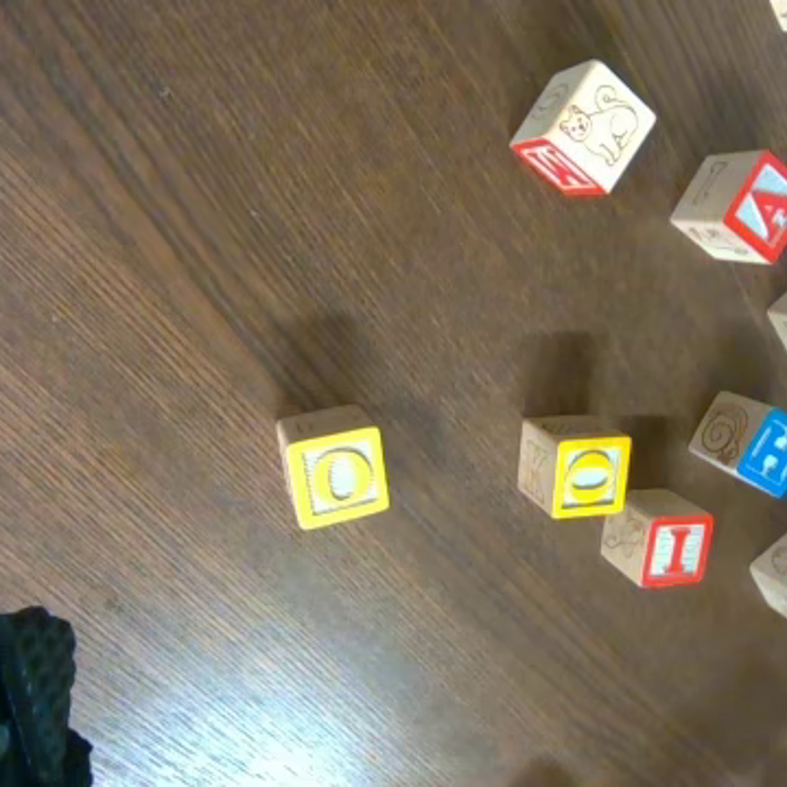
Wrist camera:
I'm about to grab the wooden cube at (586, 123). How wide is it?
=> 3.7 cm
